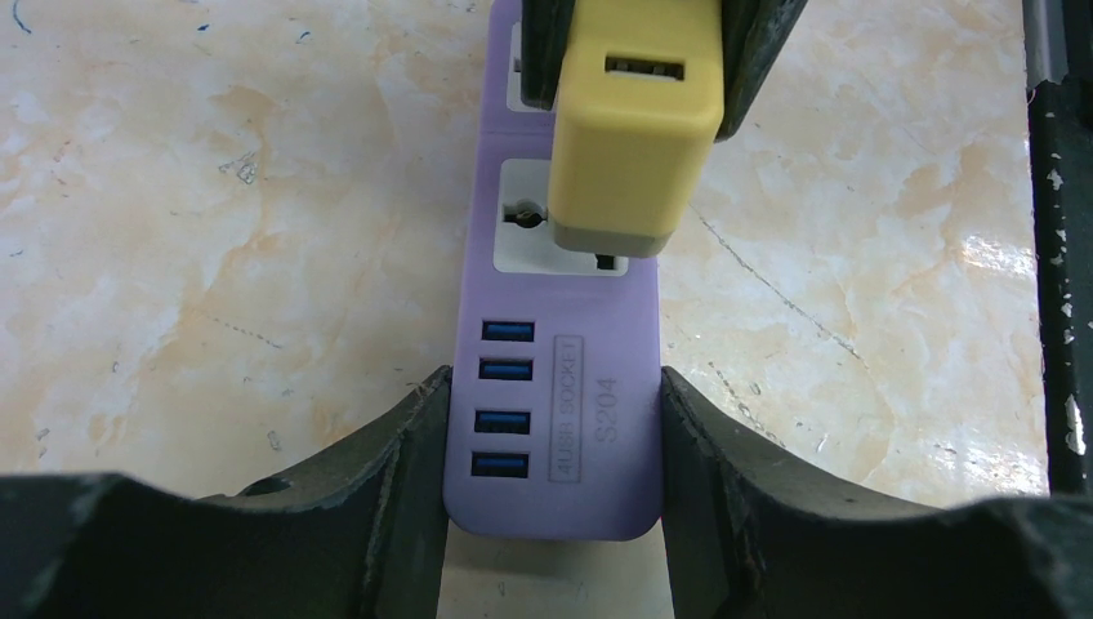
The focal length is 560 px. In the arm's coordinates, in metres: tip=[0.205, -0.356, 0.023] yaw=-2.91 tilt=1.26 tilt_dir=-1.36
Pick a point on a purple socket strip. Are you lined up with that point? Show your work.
Purple socket strip: at (552, 458)
Where the gripper would land if it went straight down: (555, 381)
Gap right in the picture ≈ -0.002 m
Gap up in the picture ≈ -0.022 m
Picture right, in the arm's axes = (cos(yaw), sin(yaw)) = (cos(-2.91), sin(-2.91)) = (-0.973, -0.230)
Picture up, in the arm's axes = (-sin(yaw), cos(yaw)) = (0.230, -0.973)
Move = gap right · picture right + gap up · picture up = -0.002 · (-0.973, -0.230) + (-0.022) · (0.230, -0.973) = (-0.003, 0.022) m
Goal = tip + move = (0.205, -0.356) + (-0.003, 0.022) = (0.202, -0.334) m
Distance to move = √((-0.003)² + 0.022²) = 0.022 m
Lined up (within 0.02 m)? 0.022 ≥ 0.02, so no
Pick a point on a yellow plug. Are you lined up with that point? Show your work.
Yellow plug: at (639, 108)
Where the gripper would land if it went straight down: (555, 381)
Gap right in the picture ≈ 0.008 m
Gap up in the picture ≈ 0.021 m
Picture right, in the arm's axes = (cos(yaw), sin(yaw)) = (cos(-2.91), sin(-2.91)) = (-0.973, -0.230)
Picture up, in the arm's axes = (-sin(yaw), cos(yaw)) = (0.230, -0.973)
Move = gap right · picture right + gap up · picture up = 0.008 · (-0.973, -0.230) + 0.021 · (0.230, -0.973) = (-0.003, -0.022) m
Goal = tip + move = (0.205, -0.356) + (-0.003, -0.022) = (0.202, -0.378) m
Distance to move = √((-0.003)² + (-0.022)²) = 0.022 m
Lined up (within 0.02 m)? 0.022 ≥ 0.02, so no
